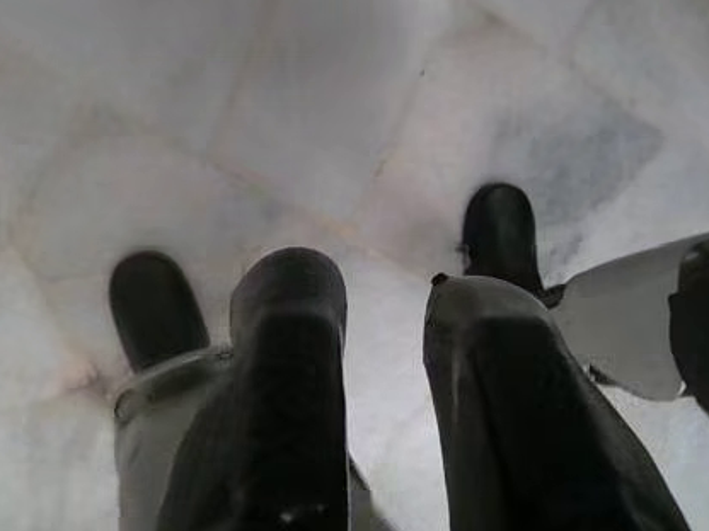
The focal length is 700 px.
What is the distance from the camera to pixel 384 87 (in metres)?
0.628

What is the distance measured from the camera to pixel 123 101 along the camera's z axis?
0.573 metres

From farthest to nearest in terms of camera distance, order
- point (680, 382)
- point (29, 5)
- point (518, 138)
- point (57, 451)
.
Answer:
point (518, 138), point (57, 451), point (29, 5), point (680, 382)

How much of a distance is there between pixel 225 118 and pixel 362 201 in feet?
0.480

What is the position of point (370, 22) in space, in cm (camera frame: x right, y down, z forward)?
(1.4, -22.2, 61.5)

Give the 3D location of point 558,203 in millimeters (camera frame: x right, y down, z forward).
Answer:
(201, -62, 689)

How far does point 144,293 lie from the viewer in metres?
0.581

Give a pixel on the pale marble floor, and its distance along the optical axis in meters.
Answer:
[28, 14], 0.543 meters

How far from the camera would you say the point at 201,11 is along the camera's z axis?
57.8 cm

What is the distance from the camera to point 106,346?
1.976 ft

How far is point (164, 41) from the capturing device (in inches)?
22.59

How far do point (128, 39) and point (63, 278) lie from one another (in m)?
0.213

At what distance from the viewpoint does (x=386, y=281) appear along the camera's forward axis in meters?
0.658

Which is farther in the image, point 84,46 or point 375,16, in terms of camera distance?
point 375,16

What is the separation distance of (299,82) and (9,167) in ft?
0.851

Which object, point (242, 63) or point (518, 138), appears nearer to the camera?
point (242, 63)

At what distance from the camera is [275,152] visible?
0.612 m

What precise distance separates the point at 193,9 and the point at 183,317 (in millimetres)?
267
